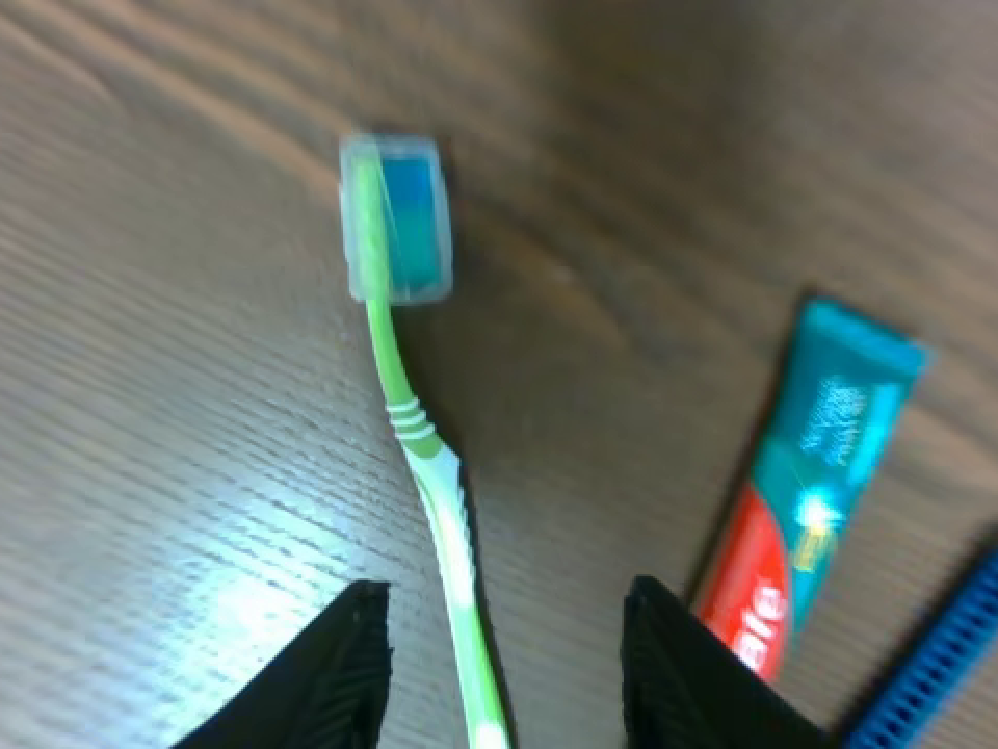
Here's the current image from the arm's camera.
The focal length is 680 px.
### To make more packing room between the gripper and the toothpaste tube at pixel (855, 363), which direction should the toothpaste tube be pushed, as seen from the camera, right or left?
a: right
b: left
a

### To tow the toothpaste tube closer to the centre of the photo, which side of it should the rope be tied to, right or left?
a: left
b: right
a

